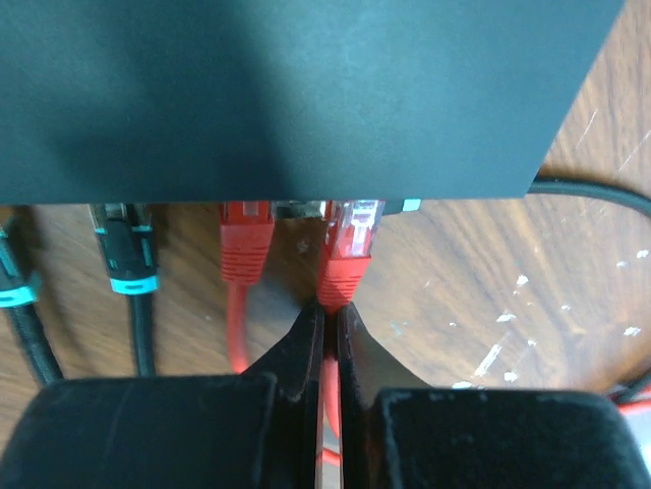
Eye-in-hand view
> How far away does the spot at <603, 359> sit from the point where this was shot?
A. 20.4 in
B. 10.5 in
B
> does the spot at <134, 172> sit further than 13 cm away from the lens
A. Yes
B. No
B
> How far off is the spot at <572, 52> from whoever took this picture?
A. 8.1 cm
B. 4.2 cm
A
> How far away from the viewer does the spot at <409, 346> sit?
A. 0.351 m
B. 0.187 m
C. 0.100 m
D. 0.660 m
B
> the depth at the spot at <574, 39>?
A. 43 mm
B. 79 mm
B
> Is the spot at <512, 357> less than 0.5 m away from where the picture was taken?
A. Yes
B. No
A
